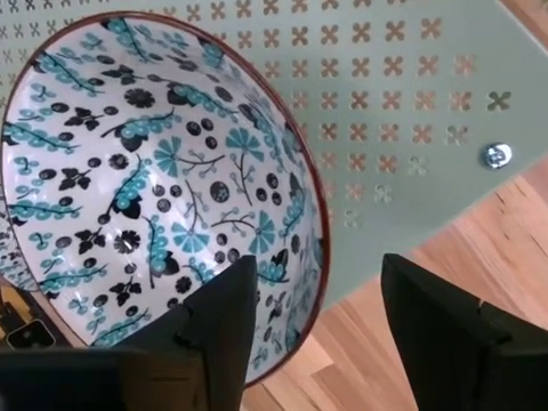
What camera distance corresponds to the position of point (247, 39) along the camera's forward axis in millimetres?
143

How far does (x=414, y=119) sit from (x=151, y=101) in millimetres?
100

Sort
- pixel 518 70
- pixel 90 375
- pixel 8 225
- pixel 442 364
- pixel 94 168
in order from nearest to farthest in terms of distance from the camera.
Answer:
pixel 90 375
pixel 442 364
pixel 518 70
pixel 94 168
pixel 8 225

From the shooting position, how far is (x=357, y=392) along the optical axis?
0.342m

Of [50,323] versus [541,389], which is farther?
[50,323]

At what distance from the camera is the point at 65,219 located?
6.26 inches

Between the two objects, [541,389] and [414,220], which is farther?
[414,220]

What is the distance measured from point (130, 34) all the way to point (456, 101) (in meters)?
0.105

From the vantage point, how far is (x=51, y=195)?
0.513 ft

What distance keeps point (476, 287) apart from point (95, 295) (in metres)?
0.261

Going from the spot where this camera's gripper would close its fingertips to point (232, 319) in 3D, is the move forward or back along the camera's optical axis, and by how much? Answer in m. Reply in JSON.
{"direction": "back", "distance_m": 0.032}

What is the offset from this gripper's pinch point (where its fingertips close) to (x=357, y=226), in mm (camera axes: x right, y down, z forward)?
(17, -11, 35)

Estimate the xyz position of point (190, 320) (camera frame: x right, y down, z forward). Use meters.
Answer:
(-0.015, 0.021, 0.068)

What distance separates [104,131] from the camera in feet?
0.513

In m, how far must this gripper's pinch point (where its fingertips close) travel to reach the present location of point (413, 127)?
0.059

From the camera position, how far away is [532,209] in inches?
9.84

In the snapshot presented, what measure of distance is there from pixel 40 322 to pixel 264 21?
1.708 feet

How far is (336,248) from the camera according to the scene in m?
0.150

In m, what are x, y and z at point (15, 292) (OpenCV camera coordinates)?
(-0.349, 0.118, 0.513)

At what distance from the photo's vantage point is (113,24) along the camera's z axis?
0.365 feet

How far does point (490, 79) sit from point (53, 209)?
170 millimetres

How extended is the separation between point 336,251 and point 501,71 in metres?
0.084

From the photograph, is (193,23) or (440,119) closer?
(440,119)

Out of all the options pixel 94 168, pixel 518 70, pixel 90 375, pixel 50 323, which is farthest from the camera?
pixel 50 323

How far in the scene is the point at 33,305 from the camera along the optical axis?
51.0cm

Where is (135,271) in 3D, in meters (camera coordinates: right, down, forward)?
(-0.062, 0.029, 0.169)

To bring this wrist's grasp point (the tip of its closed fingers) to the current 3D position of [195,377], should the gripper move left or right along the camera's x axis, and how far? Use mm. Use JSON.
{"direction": "left", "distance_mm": 27}
